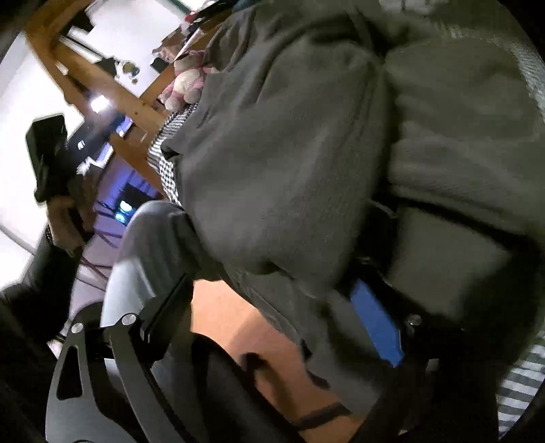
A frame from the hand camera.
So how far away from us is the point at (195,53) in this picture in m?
around 0.616 meters

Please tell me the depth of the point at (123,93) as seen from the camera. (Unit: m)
around 0.606 meters

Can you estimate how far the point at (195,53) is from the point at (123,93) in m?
around 0.359 meters

